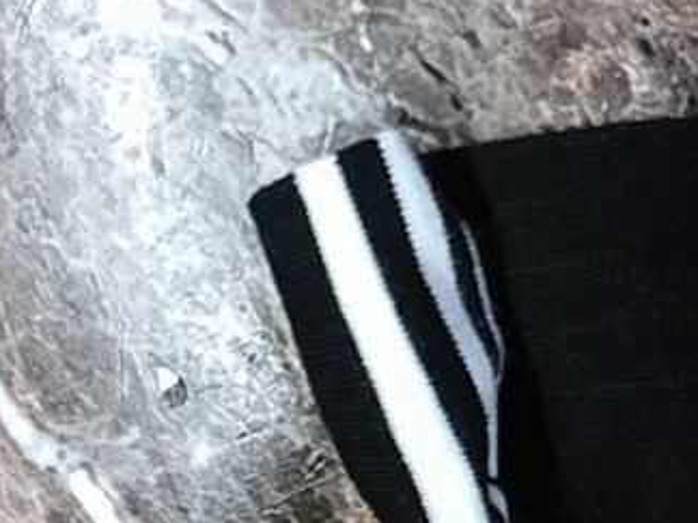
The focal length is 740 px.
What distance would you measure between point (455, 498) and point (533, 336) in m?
0.03

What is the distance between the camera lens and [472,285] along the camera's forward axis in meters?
0.08

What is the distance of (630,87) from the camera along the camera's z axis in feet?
0.29

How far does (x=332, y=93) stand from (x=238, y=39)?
15mm

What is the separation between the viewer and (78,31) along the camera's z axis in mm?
96

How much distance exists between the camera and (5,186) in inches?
3.96

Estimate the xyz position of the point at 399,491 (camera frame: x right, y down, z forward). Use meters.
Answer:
(0.005, 0.024, 0.073)

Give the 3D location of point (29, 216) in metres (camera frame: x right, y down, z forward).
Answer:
(-0.047, -0.006, 0.101)

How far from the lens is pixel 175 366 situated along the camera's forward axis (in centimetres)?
10.1

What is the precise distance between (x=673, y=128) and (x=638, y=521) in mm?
53

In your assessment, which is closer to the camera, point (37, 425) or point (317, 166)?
point (317, 166)

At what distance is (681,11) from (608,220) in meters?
0.03

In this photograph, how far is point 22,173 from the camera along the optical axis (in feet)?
0.33

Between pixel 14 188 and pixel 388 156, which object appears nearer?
pixel 388 156

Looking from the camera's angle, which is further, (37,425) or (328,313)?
(37,425)

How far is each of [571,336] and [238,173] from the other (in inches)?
1.88

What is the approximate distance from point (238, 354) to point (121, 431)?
2.3cm

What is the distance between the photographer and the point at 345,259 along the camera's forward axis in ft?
0.24

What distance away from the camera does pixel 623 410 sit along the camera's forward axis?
89 mm

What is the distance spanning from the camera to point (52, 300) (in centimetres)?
10.2

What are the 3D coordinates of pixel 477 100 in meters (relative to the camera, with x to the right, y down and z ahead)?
(0.016, -0.020, 0.090)
